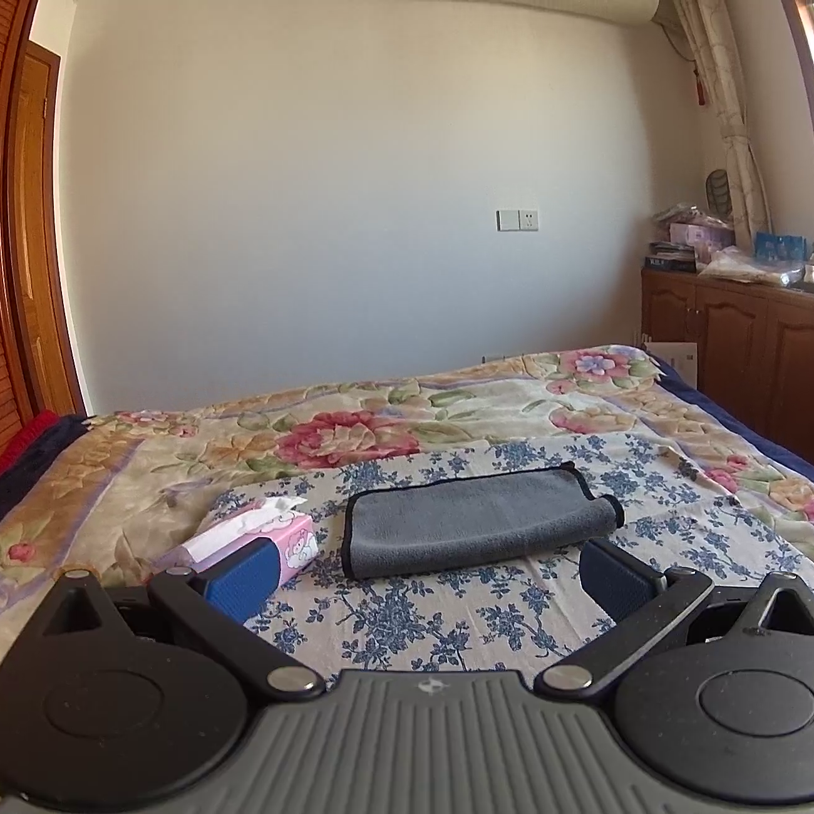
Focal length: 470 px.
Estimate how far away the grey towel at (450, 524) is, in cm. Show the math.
Physical size: about 29.2 cm
Edges: (343, 539), (617, 501)
Size in the image = sqrt((617 - 343)^2 + (539 - 501)^2) = 277 px
Depth = focal length * physical size / size in the image = 470 * 29.2 / 277 = 49.5 cm
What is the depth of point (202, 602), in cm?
8.0
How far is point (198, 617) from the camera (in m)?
0.075
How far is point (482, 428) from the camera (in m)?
0.836
